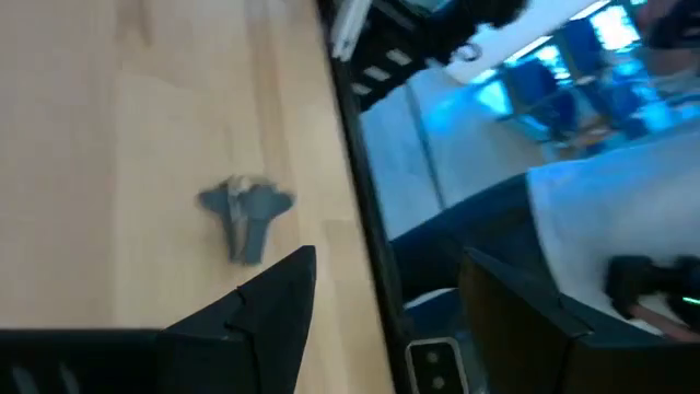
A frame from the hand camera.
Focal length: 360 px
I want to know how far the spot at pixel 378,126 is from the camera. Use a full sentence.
The spot at pixel 378,126 is at a depth of 1929 mm.
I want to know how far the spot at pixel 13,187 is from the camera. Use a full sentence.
The spot at pixel 13,187 is at a depth of 158 mm.
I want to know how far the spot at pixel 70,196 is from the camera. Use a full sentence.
The spot at pixel 70,196 is at a depth of 172 mm.
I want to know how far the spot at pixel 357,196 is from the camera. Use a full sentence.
The spot at pixel 357,196 is at a depth of 327 mm.
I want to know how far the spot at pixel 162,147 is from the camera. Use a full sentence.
The spot at pixel 162,147 is at a depth of 212 mm.
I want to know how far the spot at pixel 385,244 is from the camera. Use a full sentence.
The spot at pixel 385,244 is at a depth of 327 mm.
